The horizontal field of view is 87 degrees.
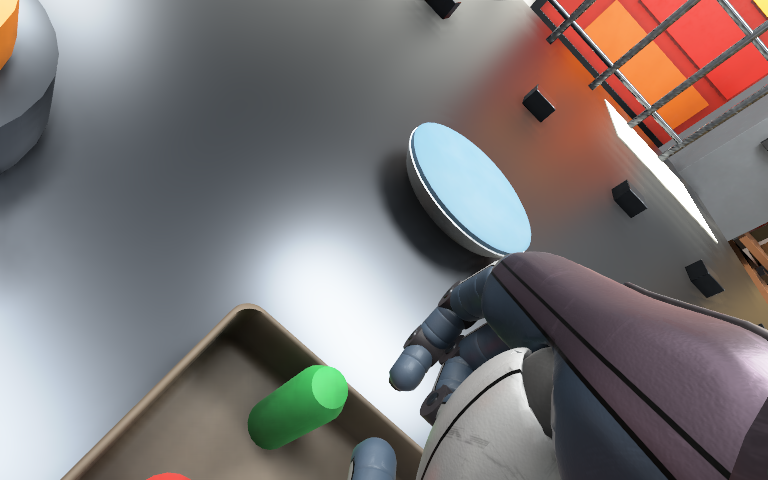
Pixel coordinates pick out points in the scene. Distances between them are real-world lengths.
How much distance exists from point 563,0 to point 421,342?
389.0 cm

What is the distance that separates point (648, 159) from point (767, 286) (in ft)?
5.27

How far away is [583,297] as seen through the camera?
76 millimetres

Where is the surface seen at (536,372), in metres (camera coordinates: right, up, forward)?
(0.027, -0.023, 0.072)

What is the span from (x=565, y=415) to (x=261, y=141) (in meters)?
0.28

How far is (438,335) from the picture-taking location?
149mm

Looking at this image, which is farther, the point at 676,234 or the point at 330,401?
the point at 676,234

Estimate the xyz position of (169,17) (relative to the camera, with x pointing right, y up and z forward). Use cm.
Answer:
(-16.1, 16.7, 30.7)

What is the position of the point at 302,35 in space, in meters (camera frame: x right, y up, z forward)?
(-0.085, 0.212, 0.423)

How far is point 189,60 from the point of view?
0.29m

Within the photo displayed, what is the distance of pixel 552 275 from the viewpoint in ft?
0.29

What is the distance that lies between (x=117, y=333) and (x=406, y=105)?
1.316 ft

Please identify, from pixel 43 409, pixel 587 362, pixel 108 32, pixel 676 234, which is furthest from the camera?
pixel 676 234

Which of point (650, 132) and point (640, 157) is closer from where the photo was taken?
point (640, 157)

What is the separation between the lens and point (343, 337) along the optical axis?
243 mm

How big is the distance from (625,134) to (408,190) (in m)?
1.68

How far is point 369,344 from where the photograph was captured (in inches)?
9.93

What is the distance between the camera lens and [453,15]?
94.1cm

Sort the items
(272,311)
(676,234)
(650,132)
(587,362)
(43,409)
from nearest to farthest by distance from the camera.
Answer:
(587,362)
(43,409)
(272,311)
(676,234)
(650,132)

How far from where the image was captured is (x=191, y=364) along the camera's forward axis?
0.18 m

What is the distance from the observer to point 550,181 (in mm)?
688

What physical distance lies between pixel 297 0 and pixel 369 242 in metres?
0.33

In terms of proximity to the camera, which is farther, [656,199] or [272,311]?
[656,199]
